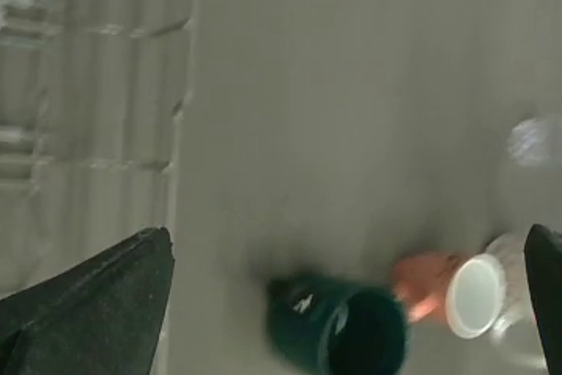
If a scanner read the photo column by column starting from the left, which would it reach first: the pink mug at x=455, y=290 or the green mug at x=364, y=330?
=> the green mug
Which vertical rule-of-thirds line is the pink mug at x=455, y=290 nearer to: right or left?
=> right
